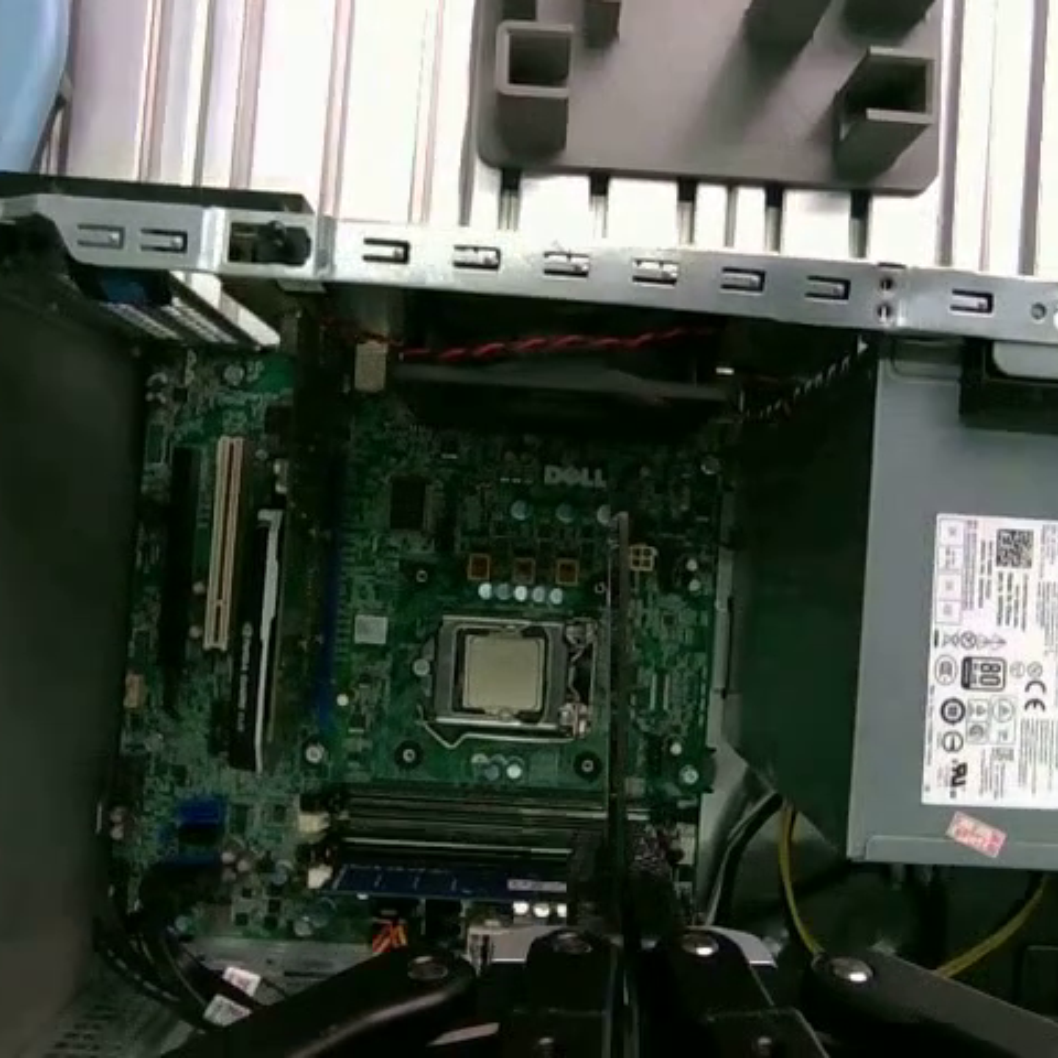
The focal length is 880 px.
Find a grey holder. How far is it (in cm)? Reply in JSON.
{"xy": [794, 93], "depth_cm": 38.8}
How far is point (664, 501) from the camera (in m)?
0.374
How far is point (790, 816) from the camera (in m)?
0.350
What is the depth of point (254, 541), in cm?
29.8
